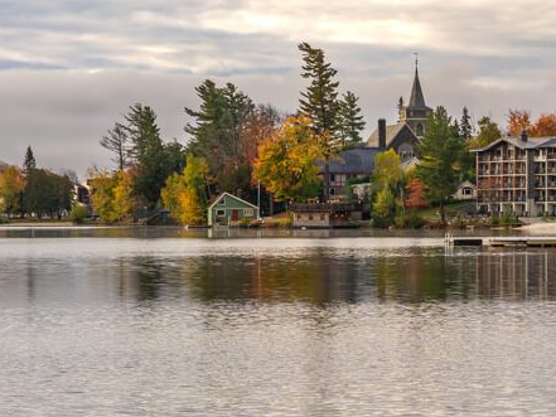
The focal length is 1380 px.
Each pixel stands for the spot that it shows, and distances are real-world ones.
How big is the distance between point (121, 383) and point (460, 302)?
2635 cm

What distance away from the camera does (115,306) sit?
55622 millimetres

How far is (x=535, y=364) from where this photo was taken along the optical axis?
34.2m

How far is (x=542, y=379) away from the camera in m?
31.3

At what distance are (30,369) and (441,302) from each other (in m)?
24.6

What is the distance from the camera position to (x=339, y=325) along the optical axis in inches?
1810

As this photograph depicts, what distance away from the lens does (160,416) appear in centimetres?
2678

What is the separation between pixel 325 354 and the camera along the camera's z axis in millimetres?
37293

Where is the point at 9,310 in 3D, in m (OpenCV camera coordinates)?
(-10.14, 3.92, 53.68)

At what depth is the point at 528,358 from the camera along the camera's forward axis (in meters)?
35.7

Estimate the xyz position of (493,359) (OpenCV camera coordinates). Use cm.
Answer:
(562, 394, 3562)

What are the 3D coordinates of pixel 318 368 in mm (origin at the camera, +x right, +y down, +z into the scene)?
(994, 3960, 34113)

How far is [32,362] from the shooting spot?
120ft

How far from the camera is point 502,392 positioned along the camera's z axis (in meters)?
29.4

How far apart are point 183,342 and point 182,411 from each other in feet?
45.5

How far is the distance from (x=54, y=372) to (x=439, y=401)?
10.6 m
